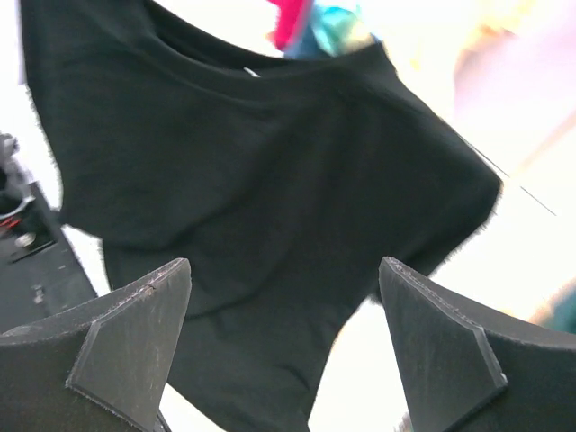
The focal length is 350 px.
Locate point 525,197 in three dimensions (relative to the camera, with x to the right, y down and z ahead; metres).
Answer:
(0.443, -0.042, 0.655)

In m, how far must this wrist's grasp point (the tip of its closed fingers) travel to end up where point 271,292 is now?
0.287

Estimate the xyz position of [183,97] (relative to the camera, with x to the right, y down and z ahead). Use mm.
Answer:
(-79, -92, 265)

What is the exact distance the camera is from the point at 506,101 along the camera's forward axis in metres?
0.634

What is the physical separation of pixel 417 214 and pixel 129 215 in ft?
0.990

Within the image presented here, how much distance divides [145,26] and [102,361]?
0.238m

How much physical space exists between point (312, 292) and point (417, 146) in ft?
0.793

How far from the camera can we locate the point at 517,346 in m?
0.060

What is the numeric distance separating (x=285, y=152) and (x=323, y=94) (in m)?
0.059

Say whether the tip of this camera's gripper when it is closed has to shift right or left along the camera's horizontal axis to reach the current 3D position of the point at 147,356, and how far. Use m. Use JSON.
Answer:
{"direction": "left", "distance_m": 0.040}

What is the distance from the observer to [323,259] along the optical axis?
1.248 ft

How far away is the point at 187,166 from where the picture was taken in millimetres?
317

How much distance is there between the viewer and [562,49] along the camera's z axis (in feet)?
1.754

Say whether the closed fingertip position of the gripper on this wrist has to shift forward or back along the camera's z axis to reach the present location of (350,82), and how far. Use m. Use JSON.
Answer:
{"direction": "forward", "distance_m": 0.066}

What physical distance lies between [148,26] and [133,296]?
217 millimetres

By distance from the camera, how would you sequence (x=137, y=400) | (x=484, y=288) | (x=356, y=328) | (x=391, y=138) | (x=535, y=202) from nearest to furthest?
1. (x=137, y=400)
2. (x=391, y=138)
3. (x=356, y=328)
4. (x=484, y=288)
5. (x=535, y=202)

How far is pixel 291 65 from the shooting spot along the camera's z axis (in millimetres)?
234

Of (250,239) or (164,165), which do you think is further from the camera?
(250,239)

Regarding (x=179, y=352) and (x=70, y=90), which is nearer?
(x=70, y=90)

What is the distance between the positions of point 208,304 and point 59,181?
0.217m

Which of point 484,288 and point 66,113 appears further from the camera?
point 484,288

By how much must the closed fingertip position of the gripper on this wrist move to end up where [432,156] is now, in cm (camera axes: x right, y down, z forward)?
(9.7, -6.1, 8.3)

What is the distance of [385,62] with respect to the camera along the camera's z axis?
0.205 meters

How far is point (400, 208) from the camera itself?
27.7cm

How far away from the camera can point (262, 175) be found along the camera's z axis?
0.296 meters

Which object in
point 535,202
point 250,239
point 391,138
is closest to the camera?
point 391,138

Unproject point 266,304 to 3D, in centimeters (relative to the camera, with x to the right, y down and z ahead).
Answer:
(-2.6, 10.2, 42.5)
